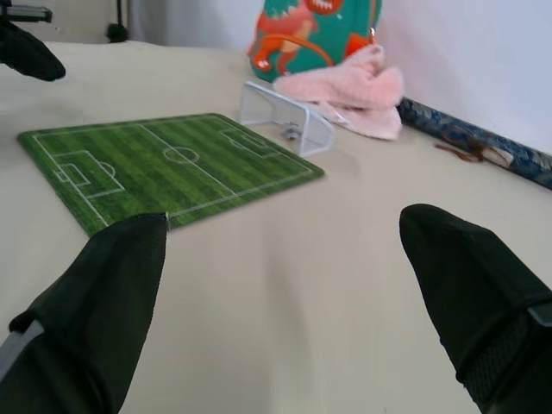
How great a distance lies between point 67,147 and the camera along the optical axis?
0.303 meters

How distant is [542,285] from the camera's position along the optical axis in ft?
0.198

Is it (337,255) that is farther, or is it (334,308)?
(337,255)

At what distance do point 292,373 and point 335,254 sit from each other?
99mm

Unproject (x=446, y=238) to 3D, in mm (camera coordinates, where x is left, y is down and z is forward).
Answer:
(-40, 7, 77)

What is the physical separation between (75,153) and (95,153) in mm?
16

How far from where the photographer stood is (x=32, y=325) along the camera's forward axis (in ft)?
0.178

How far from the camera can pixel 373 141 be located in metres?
0.479

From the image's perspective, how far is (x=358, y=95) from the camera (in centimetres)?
55.0

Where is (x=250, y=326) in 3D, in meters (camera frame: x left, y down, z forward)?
(0.011, 0.062, 0.174)

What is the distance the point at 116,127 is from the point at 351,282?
29.1cm

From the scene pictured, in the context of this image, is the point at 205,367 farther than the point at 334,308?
No

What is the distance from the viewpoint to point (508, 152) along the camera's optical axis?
47.3 centimetres

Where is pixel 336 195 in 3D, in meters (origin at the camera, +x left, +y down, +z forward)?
(-0.060, -0.011, 0.315)

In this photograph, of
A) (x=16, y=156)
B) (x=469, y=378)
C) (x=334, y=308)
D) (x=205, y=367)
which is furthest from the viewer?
(x=16, y=156)

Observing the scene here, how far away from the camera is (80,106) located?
38.8cm

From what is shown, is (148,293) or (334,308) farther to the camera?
(334,308)

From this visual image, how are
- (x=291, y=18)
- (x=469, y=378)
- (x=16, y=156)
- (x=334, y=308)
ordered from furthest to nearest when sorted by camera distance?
(x=291, y=18) → (x=16, y=156) → (x=334, y=308) → (x=469, y=378)

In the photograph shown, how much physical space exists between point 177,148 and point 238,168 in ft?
0.223

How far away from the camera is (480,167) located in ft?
1.529

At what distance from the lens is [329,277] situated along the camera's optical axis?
21.5cm

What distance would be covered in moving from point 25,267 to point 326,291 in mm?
170

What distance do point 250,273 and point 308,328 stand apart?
4.9cm
